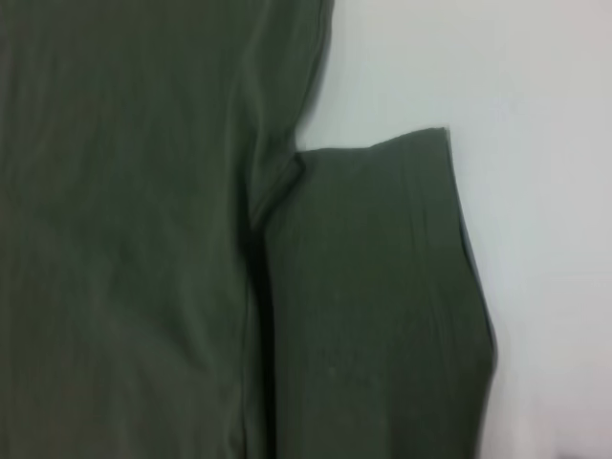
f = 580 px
distance from camera to the spot at pixel (x=160, y=87)? Answer in a sentence.
Answer: The estimated depth of the spot at pixel (x=160, y=87) from the camera is 0.343 m.
From this vantage point, how far off is the spot at pixel (x=349, y=238)? Answer in a sentence.
Answer: From the viewpoint of this photo, the spot at pixel (x=349, y=238) is 0.256 m away.
How far away does the spot at pixel (x=53, y=207) sit from the point where this was shot? Answer in a sentence.
Answer: From the lens, the spot at pixel (x=53, y=207) is about 0.362 m away.
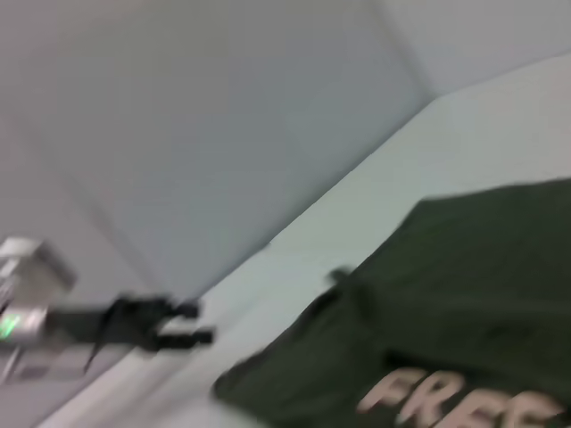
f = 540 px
distance from camera to the spot at pixel (x=126, y=123)? Answer in a sentence.
Answer: The estimated depth of the spot at pixel (x=126, y=123) from the camera is 0.879 m.
From this vantage point, how far off is the spot at pixel (x=293, y=61)? Answer in a sentence.
Answer: From the viewpoint of this photo, the spot at pixel (x=293, y=61) is 1.071 m away.
How far away does the spot at pixel (x=240, y=151) sit from the point where this was shot? Answer in a sentence.
Answer: From the lens, the spot at pixel (x=240, y=151) is about 0.991 m away.
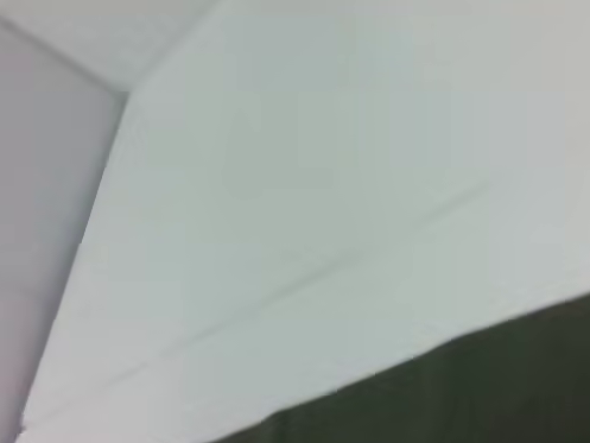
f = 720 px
distance from camera to the spot at pixel (x=5, y=431)? Answer in a sentence.
Answer: The estimated depth of the spot at pixel (x=5, y=431) from the camera is 0.918 m.
From this vantage point, how far off is the spot at pixel (x=291, y=273)? Answer in a sentence.
Answer: From the viewpoint of this photo, the spot at pixel (x=291, y=273) is 0.555 m away.
How far away does the spot at pixel (x=528, y=90) sit from the point where this was shot? Answer in a sentence.
Answer: From the lens, the spot at pixel (x=528, y=90) is about 0.428 m away.
